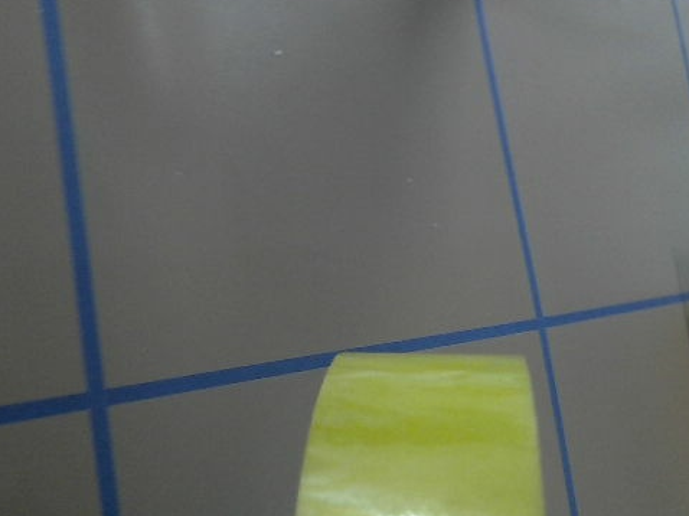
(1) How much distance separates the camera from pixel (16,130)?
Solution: 38.1 cm.
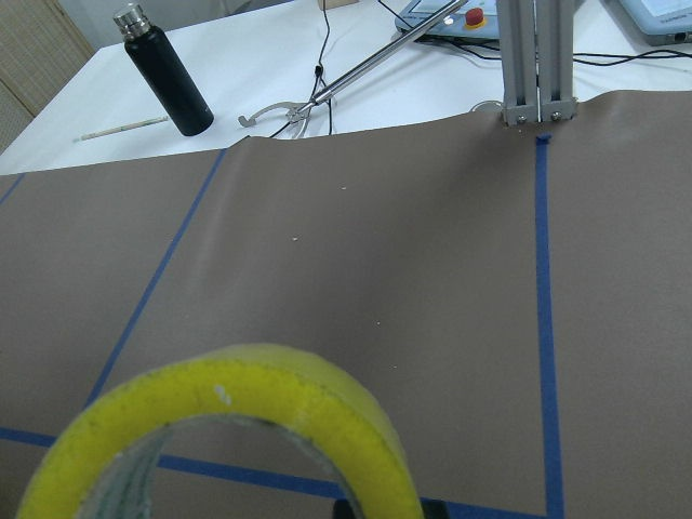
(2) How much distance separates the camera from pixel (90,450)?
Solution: 11.0 cm.
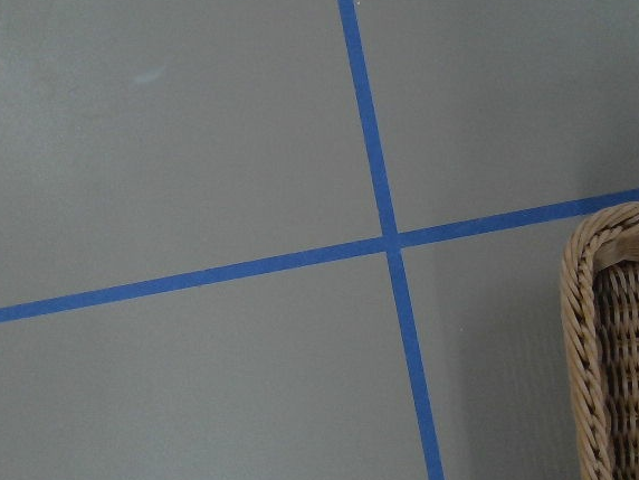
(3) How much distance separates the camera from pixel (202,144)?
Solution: 35.9 cm.
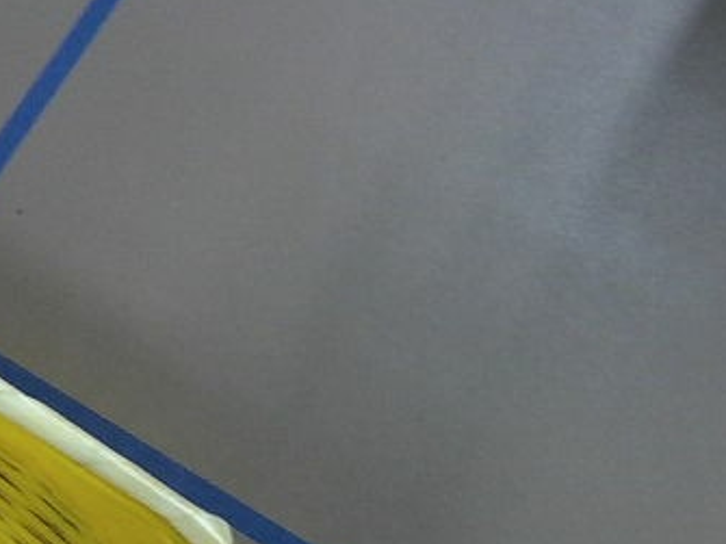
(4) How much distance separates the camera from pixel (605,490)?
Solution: 37.8 cm.
